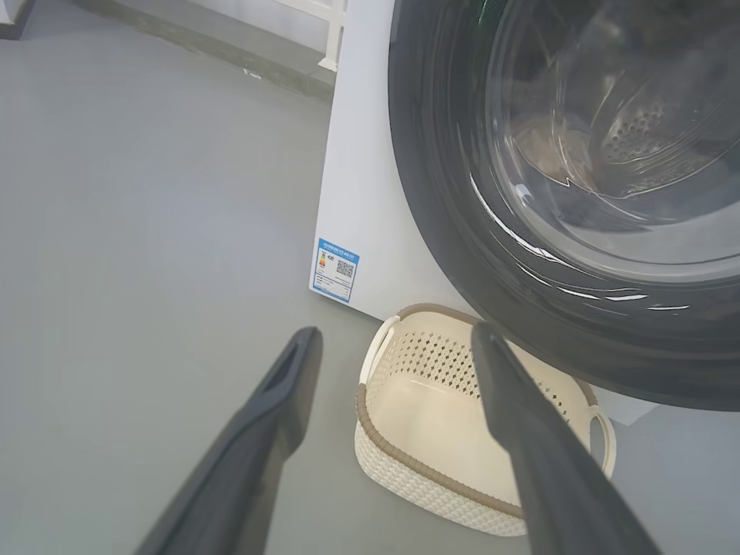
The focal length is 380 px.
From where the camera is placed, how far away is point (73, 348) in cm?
50.0

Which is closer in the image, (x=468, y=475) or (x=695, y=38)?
(x=695, y=38)

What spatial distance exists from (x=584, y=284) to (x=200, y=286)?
0.542 metres

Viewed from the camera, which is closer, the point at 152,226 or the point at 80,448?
the point at 80,448

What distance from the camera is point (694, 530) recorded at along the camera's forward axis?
0.472 meters

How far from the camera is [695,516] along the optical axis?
0.487 metres

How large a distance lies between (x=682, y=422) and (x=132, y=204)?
1049mm

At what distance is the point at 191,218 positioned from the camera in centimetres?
70.1

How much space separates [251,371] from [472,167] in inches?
15.27

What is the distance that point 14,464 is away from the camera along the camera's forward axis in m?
0.395

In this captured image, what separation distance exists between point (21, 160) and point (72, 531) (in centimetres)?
65.8

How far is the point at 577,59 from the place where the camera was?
0.325m

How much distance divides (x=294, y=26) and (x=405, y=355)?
94.3 cm

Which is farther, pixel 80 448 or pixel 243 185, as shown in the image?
pixel 243 185

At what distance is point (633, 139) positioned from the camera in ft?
1.143

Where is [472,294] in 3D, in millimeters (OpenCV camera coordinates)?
(112, 19, 403)

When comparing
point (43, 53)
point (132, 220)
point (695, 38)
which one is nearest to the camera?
point (695, 38)

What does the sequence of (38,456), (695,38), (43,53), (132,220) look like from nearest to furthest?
1. (695,38)
2. (38,456)
3. (132,220)
4. (43,53)

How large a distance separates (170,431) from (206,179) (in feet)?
1.615

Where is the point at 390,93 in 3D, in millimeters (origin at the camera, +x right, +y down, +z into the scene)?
(20, -179, 358)

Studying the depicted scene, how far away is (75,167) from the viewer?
2.326 ft

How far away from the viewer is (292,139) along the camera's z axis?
874 millimetres

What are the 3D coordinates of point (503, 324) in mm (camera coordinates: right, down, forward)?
(144, 51, 395)
